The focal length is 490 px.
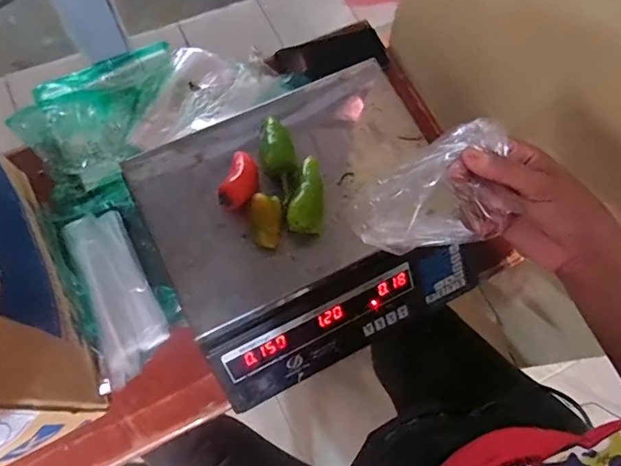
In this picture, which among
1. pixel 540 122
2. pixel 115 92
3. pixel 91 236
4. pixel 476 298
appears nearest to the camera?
pixel 540 122

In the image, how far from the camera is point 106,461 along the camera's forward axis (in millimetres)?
560

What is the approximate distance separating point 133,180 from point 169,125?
15.9 centimetres

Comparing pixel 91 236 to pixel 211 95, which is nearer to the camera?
pixel 91 236

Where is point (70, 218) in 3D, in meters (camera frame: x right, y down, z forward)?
(-0.306, -0.018, 0.626)

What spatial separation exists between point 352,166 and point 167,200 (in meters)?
0.218

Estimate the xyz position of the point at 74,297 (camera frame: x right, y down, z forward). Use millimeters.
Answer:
(-289, 79, 599)

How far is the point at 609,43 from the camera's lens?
17.21 inches

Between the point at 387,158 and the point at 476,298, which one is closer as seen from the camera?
the point at 387,158

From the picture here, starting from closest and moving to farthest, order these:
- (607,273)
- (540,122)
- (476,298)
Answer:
(607,273) → (540,122) → (476,298)

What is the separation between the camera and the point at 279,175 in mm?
543

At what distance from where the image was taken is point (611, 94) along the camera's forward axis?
17.88 inches

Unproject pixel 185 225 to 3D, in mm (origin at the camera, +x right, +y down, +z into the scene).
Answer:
(-141, -8, 553)

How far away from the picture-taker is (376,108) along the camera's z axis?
0.601 metres

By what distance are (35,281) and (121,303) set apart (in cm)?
11.8

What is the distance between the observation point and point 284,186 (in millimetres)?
541

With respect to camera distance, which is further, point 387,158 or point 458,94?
point 458,94

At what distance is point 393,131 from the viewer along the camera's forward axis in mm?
593

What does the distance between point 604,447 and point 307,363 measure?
355 millimetres

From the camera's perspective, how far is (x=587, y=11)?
1.449ft

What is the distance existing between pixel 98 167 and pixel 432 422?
52.2 centimetres

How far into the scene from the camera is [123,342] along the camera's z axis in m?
0.582

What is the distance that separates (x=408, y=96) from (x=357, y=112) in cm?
20.4
